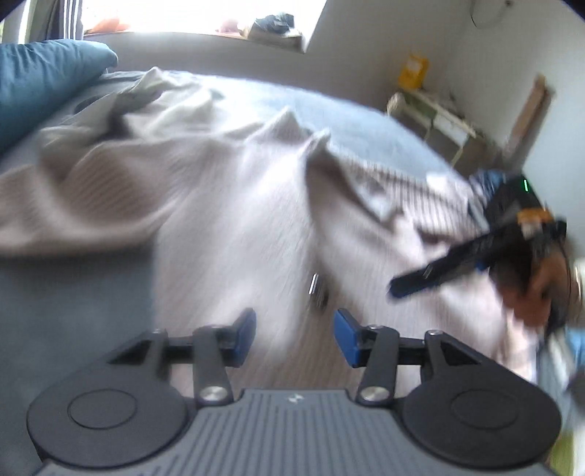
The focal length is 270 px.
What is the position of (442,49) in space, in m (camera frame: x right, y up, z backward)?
(1.272, 1.733, -1.609)

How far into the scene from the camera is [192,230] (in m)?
0.317

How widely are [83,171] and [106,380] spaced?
0.378m

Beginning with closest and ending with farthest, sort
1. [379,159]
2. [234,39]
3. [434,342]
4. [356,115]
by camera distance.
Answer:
[434,342] < [379,159] < [356,115] < [234,39]

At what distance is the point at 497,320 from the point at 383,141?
71.2cm

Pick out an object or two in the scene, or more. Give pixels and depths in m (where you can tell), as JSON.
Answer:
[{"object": "blue pillow", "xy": [39, 76]}, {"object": "pale knit cardigan", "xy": [233, 205], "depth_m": 0.375}, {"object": "grey bed", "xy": [73, 299], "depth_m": 0.220}]

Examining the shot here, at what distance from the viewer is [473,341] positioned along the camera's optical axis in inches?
13.44

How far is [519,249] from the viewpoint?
0.204 metres

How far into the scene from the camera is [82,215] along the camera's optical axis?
27.6cm

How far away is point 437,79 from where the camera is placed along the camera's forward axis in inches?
71.90

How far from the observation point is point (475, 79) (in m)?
1.611

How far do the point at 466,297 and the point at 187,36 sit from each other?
1871mm

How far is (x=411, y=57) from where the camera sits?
1.596 meters

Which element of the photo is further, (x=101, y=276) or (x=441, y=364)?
(x=101, y=276)

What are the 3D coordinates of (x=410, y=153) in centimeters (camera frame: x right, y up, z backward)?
(42.3, 35.6, -89.0)

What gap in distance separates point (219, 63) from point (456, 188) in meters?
1.558

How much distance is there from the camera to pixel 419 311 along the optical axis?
1.170ft

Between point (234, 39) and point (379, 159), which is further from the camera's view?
point (234, 39)
